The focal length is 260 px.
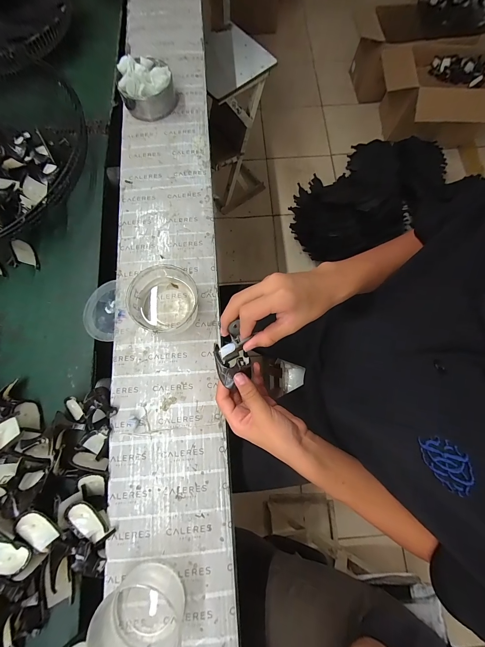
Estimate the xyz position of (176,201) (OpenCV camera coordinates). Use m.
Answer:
(-0.140, -0.259, 0.561)

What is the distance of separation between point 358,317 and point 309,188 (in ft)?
4.438

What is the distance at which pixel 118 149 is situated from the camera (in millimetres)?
614

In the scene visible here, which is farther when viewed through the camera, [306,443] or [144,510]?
[144,510]

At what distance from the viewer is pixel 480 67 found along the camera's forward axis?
1.459m

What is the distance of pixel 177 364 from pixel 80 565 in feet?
1.121

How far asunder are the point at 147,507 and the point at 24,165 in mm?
679

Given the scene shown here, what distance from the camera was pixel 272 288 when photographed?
0.281m

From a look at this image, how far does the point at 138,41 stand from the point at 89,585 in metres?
1.188

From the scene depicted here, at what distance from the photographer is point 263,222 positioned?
153.0 centimetres

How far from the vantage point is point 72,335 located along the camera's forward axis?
511mm

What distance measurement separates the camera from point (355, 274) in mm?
331

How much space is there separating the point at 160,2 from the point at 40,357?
99.9 centimetres

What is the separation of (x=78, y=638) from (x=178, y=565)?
17.9 cm

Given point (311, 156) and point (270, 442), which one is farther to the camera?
point (311, 156)

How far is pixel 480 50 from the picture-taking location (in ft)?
5.001

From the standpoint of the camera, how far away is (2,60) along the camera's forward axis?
0.651 metres

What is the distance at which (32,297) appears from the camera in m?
0.532

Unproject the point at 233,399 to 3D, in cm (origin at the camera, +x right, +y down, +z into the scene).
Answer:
(-1.2, 10.7, 36.9)

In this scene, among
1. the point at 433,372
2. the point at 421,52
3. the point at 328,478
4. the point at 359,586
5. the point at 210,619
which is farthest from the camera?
the point at 421,52

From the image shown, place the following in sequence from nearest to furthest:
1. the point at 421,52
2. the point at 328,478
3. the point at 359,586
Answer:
the point at 328,478 < the point at 359,586 < the point at 421,52

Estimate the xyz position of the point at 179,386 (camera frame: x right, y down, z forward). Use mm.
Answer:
(-111, 111, 466)

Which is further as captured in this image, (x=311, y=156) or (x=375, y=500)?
(x=311, y=156)
